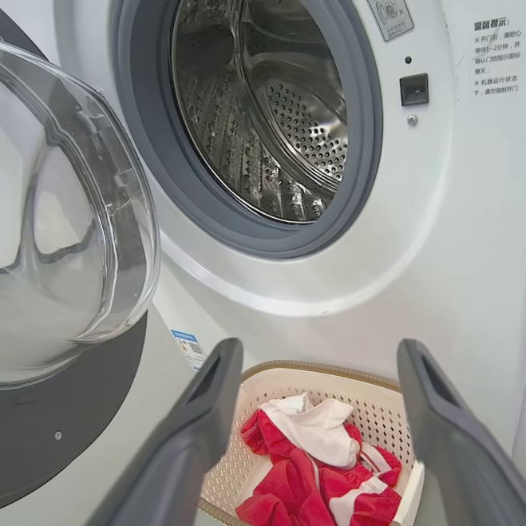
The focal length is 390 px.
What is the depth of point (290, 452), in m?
0.52
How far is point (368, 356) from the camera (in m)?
0.49
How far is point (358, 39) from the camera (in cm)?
30.5
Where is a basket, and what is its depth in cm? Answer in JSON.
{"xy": [277, 380], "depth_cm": 57.5}
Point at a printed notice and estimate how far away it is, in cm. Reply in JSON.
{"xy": [496, 34], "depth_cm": 24.8}
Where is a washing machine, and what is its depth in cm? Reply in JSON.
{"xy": [344, 260], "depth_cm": 44.8}
